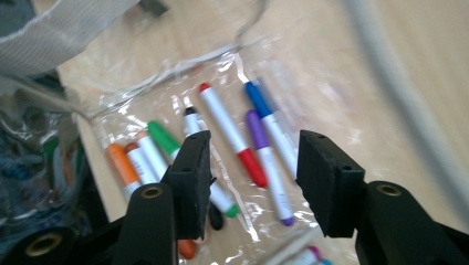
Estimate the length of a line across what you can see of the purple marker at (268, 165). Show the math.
Physical span ≈ 13.2 cm
Edges: (251, 111), (288, 225)
Span in pixels = √((288 - 251)² + (225 - 111)²) = 120 px
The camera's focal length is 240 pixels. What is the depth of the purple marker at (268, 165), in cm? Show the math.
Depth = focal length × physical span / span in pixels = 240 × 13.2 / 120 = 26.4 cm
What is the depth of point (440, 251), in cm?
4.8
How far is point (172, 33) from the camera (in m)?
0.30
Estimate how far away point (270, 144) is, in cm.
28.2
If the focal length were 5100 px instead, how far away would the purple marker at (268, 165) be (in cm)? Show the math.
Depth = focal length × physical span / span in pixels = 5100 × 13.2 / 120 = 561.0 cm
